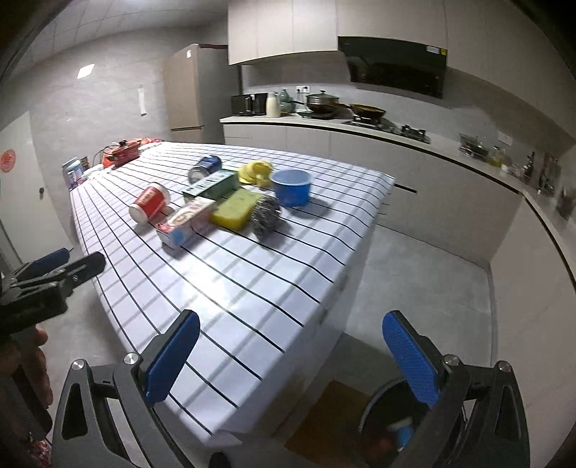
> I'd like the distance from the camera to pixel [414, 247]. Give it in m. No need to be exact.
1.60m
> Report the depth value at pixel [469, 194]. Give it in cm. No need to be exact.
118cm
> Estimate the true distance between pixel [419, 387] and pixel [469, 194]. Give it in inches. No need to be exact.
68in
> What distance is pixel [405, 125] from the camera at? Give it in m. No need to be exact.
1.47m
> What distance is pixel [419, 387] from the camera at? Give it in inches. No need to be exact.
3in
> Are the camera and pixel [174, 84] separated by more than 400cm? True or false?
false
